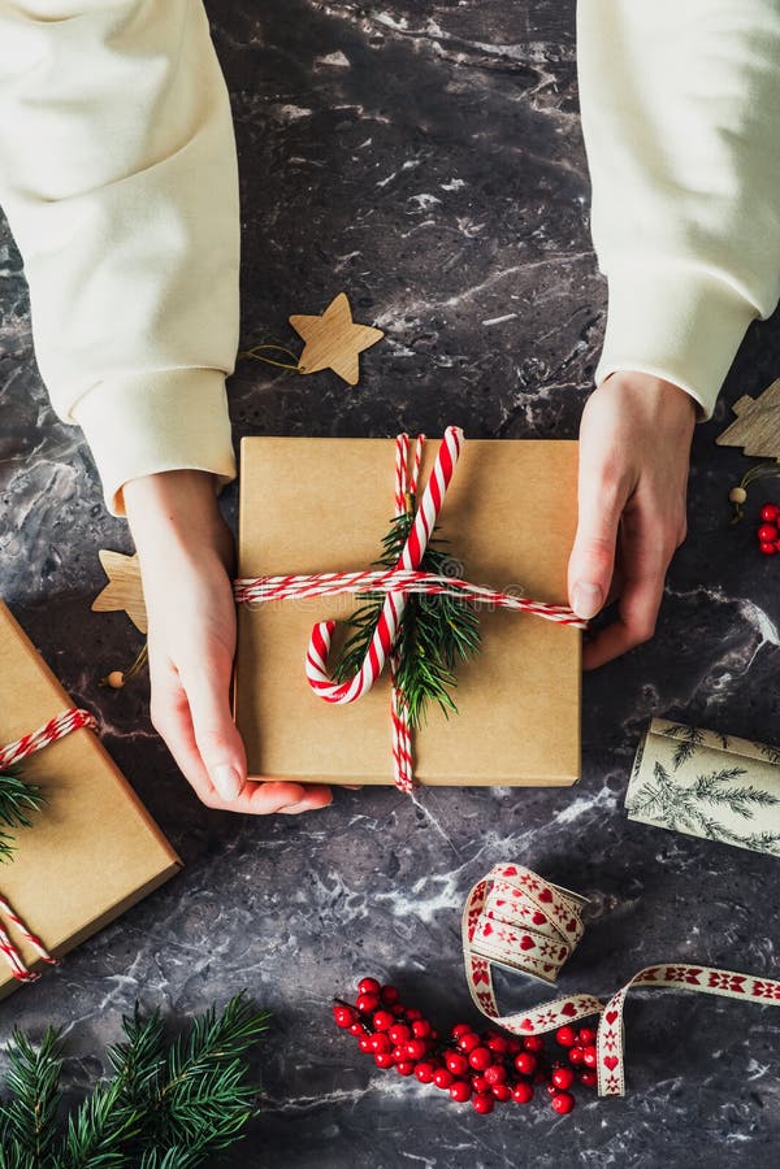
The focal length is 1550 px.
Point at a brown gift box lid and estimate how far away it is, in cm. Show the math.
Pixel: (349, 535)
Endpoints: (242, 452), (577, 772)
Apparent span = sqrt((577 - 242)^2 + (772 - 452)^2) = 463 px
Physical span ≈ 24.2 cm
Depth = focal length * physical span / apparent span = 1550 * 24.2 / 463 = 81.0 cm
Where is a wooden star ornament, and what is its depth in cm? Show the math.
Pixel: (334, 340)
Endpoints: (290, 321), (362, 351)
Apparent span = sqrt((362 - 290)^2 + (351 - 321)^2) = 78 px
Physical span ≈ 4.7 cm
Depth = focal length * physical span / apparent span = 1550 * 4.7 / 78 = 93.4 cm
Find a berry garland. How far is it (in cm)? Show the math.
Pixel: (466, 1054)
Endpoints: (336, 1020), (596, 1085)
Apparent span = sqrt((596 - 336)^2 + (1085 - 1020)^2) = 268 px
Physical span ≈ 15.4 cm
Depth = focal length * physical span / apparent span = 1550 * 15.4 / 268 = 89.1 cm
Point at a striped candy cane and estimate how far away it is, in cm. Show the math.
Pixel: (394, 598)
Endpoints: (329, 702), (462, 431)
Apparent span = sqrt((462 - 329)^2 + (702 - 431)^2) = 302 px
Physical span ≈ 15.3 cm
Depth = focal length * physical span / apparent span = 1550 * 15.3 / 302 = 78.5 cm
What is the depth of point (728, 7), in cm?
82.7
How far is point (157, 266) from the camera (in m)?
0.830
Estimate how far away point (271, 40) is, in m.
0.969
